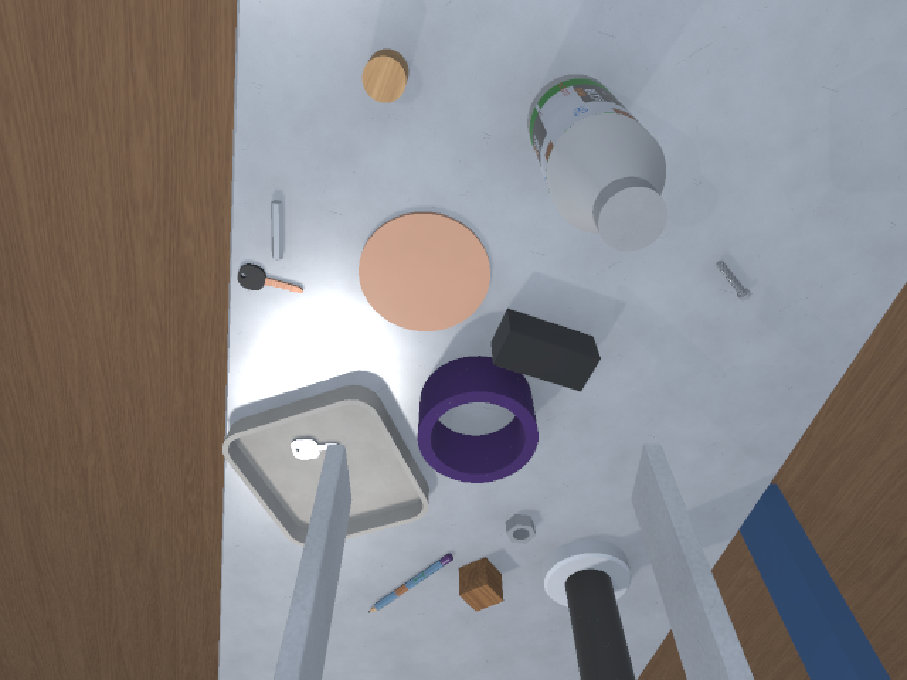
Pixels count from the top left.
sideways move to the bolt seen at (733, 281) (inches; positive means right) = +7.9
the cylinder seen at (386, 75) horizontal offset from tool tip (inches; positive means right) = -1.9
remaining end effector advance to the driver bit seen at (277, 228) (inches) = 12.3
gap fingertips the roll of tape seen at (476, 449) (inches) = 16.0
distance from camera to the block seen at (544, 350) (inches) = 18.8
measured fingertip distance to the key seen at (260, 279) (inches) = 14.6
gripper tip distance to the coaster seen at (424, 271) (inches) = 13.2
